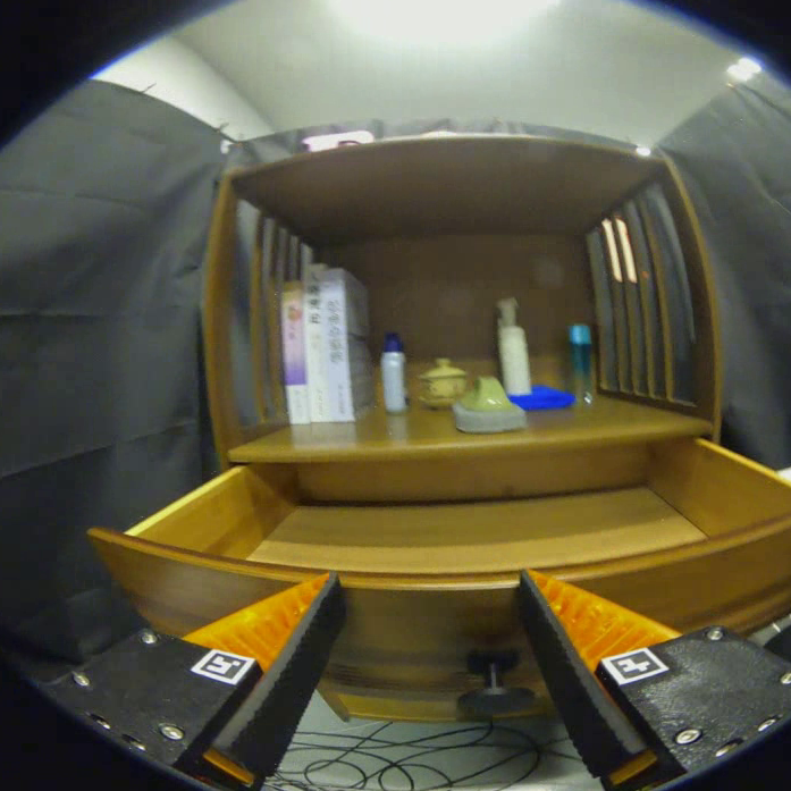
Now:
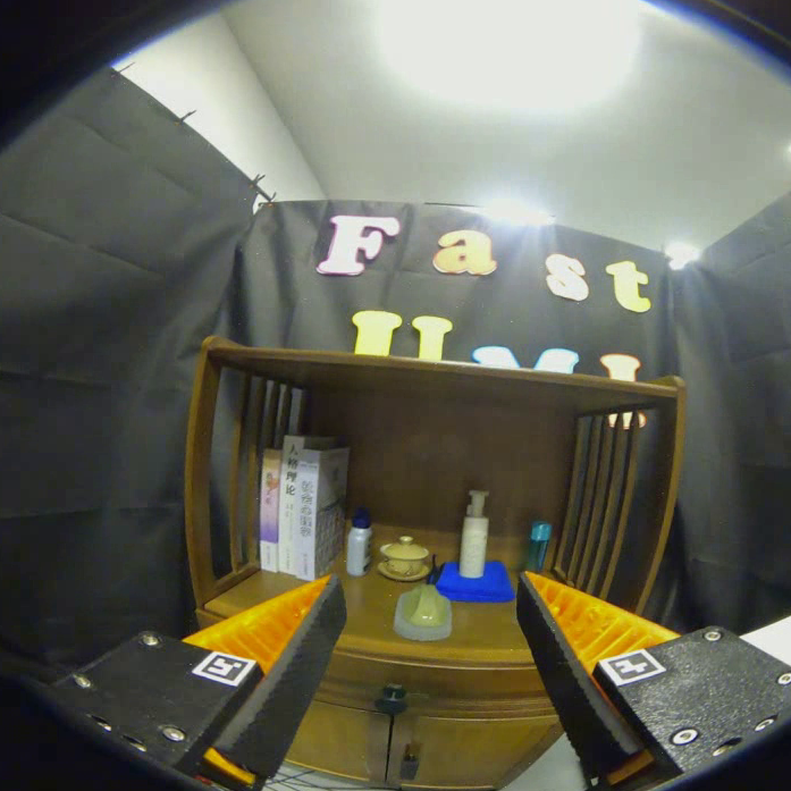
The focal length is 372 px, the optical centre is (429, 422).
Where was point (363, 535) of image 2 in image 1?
[398, 359]
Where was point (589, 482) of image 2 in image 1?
[614, 282]
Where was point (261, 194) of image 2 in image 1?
[227, 139]
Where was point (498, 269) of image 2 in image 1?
hidden
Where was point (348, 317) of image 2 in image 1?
hidden
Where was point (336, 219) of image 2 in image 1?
[308, 140]
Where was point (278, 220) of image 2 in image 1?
[250, 153]
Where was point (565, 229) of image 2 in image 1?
[531, 125]
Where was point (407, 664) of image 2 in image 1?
[487, 446]
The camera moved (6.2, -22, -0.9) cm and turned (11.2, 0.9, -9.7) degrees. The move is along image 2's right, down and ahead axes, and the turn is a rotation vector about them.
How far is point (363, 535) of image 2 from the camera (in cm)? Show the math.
Same point in image 1: (398, 359)
Lens distortion: too large to triangulate
Depth by eye ~ 58.1 cm
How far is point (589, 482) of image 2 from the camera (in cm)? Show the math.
Same point in image 1: (614, 282)
Lens distortion: too large to triangulate
Depth by eye ~ 57.1 cm
